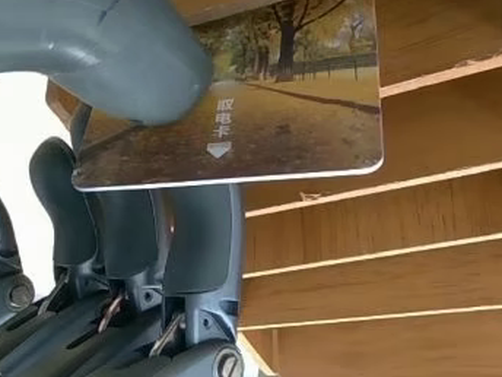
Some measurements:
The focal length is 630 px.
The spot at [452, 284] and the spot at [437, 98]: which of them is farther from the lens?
the spot at [452, 284]
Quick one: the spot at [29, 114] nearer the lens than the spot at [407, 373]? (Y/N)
N
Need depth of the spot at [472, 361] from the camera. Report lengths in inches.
8.1in
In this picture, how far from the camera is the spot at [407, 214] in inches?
7.1in
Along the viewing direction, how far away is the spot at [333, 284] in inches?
8.1in
